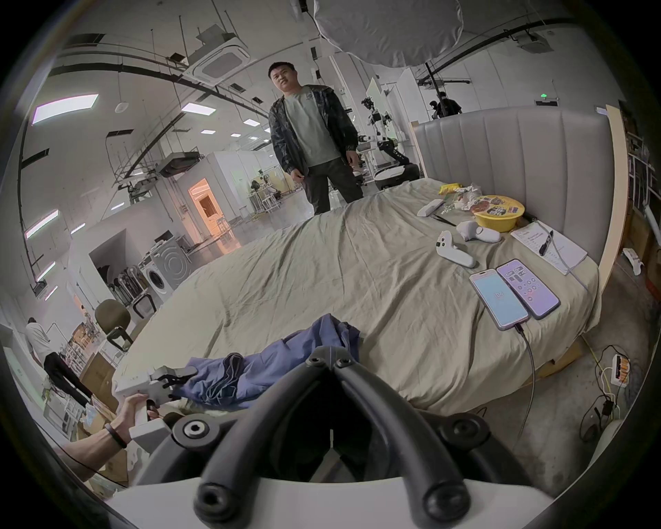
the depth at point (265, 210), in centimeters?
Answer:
I'd say 593.0 centimeters.
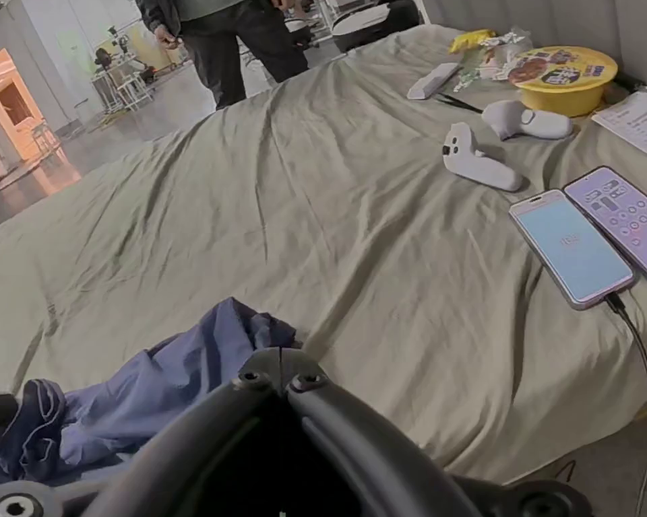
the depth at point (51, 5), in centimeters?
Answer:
I'd say 493.9 centimeters.
